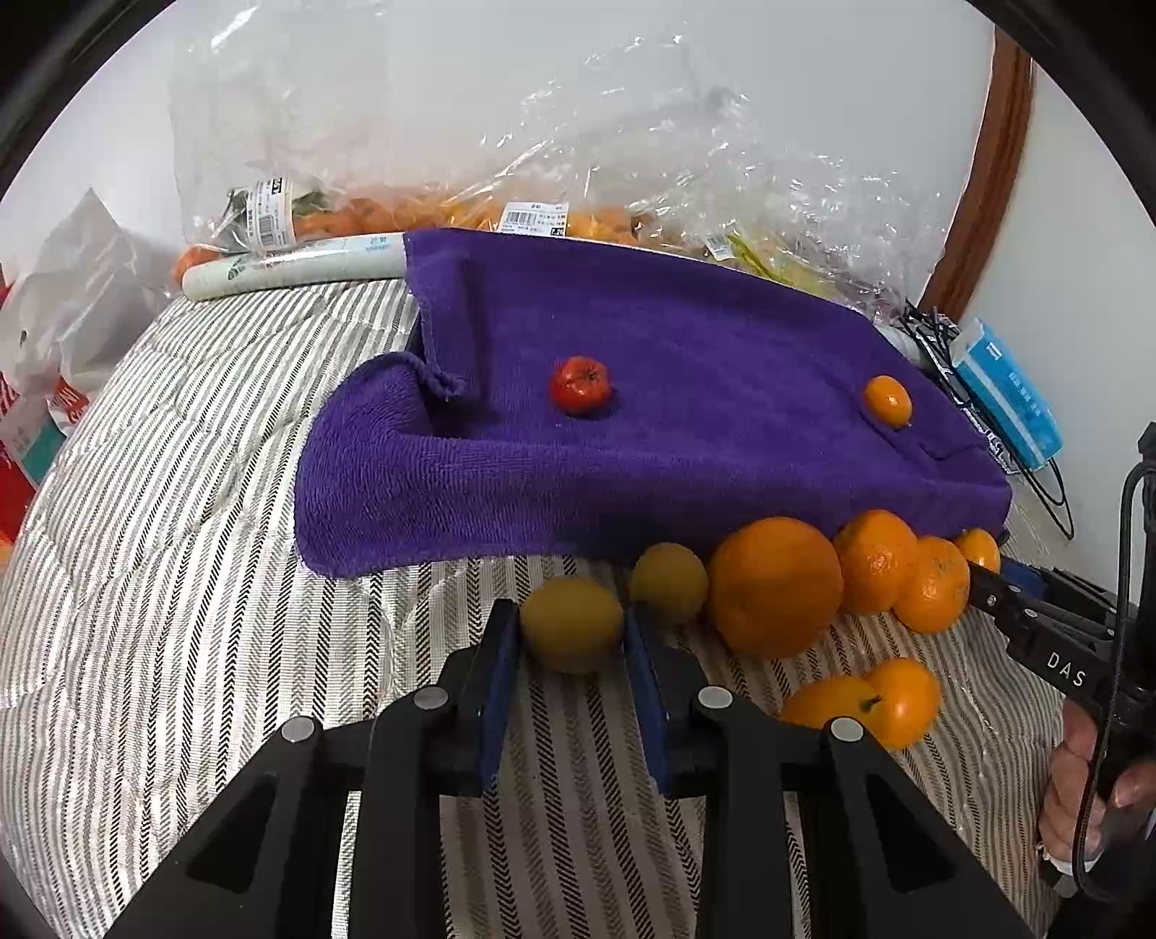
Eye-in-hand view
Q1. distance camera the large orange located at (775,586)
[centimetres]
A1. Around 10.8cm.

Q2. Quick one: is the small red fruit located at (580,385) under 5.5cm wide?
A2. Yes.

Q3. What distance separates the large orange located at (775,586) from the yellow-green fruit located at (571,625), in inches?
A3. Around 2.2in.

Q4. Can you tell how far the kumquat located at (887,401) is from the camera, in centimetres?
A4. Around 21.9cm.

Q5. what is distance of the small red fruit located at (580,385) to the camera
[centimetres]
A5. Around 16.9cm.

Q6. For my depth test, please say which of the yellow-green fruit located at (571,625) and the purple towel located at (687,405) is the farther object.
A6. The purple towel.

